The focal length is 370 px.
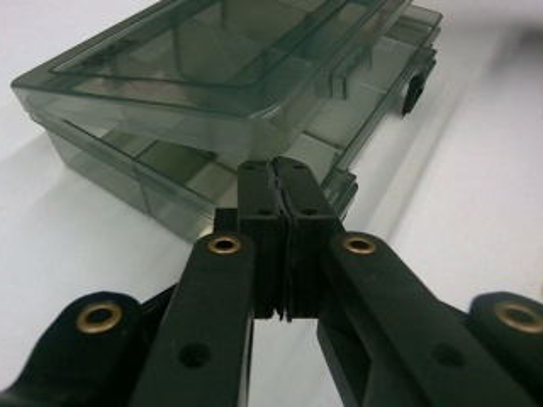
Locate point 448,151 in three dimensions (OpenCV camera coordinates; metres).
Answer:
(0.099, -0.029, 0.214)

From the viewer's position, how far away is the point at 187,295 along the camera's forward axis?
0.061 meters

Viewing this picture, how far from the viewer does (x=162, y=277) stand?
0.150 metres

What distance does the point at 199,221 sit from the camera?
0.455ft

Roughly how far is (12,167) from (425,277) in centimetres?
20.5

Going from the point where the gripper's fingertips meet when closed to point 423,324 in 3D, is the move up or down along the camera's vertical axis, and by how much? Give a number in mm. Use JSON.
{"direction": "down", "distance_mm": 23}

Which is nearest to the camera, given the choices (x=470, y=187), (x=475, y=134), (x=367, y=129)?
(x=367, y=129)

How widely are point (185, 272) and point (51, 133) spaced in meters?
0.131

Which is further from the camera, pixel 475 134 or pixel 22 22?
pixel 22 22

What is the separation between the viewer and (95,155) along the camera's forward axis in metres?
0.144

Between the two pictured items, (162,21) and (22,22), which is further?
(22,22)

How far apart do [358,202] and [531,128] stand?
0.437 ft

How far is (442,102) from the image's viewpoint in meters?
0.243

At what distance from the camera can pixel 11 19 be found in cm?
26.8

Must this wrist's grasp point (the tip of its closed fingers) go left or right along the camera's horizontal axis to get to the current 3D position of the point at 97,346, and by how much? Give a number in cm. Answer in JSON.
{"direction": "left", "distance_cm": 2.3}

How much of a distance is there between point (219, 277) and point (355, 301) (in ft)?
0.079

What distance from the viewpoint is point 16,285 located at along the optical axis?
0.463 ft

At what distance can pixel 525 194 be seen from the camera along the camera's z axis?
7.79 inches

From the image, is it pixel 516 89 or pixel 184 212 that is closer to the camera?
pixel 184 212

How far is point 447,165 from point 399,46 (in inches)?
2.73

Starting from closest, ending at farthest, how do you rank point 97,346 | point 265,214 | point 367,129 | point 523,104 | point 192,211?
point 97,346
point 265,214
point 192,211
point 367,129
point 523,104

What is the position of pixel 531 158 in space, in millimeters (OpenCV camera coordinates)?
(145, -25, 216)

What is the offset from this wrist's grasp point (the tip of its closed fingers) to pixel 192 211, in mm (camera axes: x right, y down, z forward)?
(-25, 7, 22)

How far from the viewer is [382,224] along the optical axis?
0.581 ft

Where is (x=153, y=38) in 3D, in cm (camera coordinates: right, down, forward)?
(-6.5, -9.0, 19.6)

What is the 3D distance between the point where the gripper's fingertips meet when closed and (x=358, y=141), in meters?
0.064
